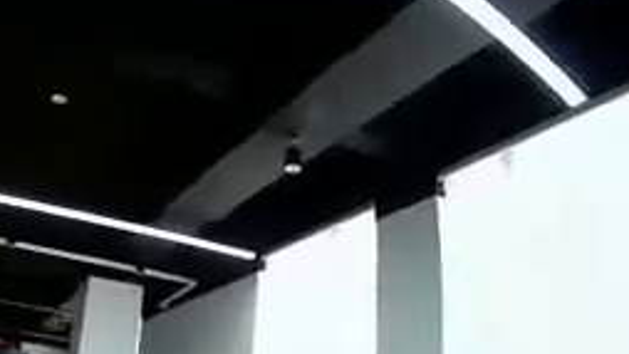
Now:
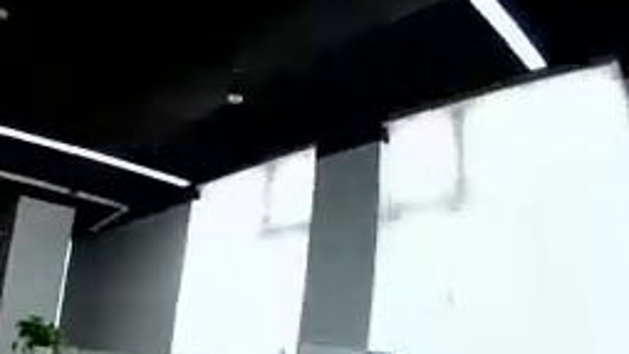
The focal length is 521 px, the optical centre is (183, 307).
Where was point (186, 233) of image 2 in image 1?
[255, 305]
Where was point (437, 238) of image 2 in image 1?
[498, 287]
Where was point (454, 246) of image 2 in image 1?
[517, 293]
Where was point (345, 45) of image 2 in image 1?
[393, 105]
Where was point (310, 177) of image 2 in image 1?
[372, 239]
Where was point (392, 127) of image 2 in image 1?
[447, 181]
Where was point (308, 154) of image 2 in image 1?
[368, 217]
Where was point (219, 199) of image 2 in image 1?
[284, 268]
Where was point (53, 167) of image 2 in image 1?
[118, 245]
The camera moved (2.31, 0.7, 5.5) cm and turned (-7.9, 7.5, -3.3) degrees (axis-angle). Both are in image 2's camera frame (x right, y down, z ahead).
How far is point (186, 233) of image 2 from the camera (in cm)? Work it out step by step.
Match in image 1: (255, 305)
Lens distortion: small
Without the rotation = (255, 305) rotated by (7.9, -7.5, 3.3) degrees = (189, 235)
Disparity in x = 189 - 186 = 3 px, too small to triangulate
Depth by eye ~ 511.7 cm
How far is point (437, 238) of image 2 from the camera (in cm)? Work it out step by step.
Match in image 1: (498, 287)
Lens distortion: too large to triangulate
Depth by eye ~ 280.0 cm
